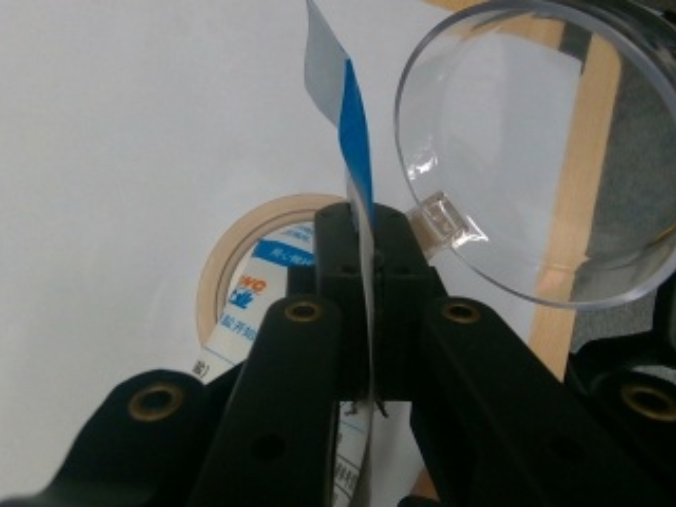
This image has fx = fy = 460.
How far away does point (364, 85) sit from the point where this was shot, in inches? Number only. 11.0
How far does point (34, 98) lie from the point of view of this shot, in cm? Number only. 24.4
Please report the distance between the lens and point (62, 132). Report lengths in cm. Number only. 24.3
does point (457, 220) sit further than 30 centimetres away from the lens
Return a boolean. false
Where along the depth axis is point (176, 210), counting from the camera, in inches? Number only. 9.7
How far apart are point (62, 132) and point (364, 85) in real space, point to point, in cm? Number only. 17.3
